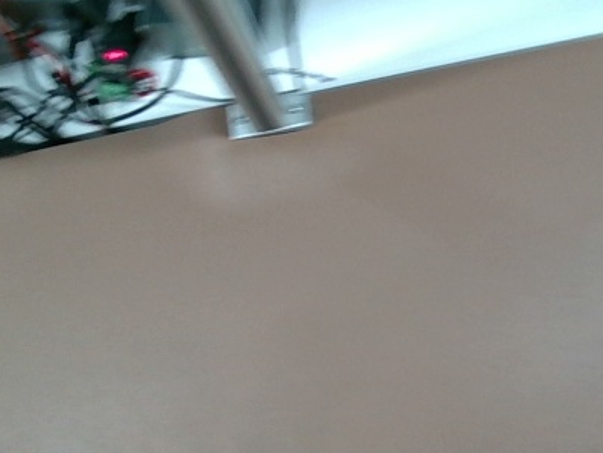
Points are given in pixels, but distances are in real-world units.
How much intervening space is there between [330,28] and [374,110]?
117 mm

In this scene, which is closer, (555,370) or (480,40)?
(555,370)

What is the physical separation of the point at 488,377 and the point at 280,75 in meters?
0.383

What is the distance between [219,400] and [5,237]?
0.967 ft

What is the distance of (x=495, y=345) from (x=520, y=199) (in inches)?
5.65

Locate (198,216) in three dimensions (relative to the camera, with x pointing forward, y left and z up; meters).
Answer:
(0.616, 0.103, 0.009)

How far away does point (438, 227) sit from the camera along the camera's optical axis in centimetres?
55.8

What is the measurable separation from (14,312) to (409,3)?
1.720 ft

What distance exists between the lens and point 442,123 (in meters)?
0.591

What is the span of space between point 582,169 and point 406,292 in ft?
0.688

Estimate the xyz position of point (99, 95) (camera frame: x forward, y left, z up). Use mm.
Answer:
(683, 217, 142)

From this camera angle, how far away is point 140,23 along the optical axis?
66.8 cm

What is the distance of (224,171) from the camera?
626mm

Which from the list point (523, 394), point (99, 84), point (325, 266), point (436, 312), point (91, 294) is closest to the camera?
point (523, 394)

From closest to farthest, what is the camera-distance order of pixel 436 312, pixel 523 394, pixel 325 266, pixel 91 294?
1. pixel 523 394
2. pixel 436 312
3. pixel 325 266
4. pixel 91 294

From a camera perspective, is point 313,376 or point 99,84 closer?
point 313,376

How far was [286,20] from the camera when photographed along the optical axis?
676 mm

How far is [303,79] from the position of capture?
2.120 feet

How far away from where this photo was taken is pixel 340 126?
2.013ft

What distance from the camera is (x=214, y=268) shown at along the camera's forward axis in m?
0.595

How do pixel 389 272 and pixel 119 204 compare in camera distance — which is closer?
pixel 389 272

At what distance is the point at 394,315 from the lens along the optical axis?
1.776 ft

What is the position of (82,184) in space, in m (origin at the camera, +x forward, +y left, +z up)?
(0.657, 0.228, 0.043)
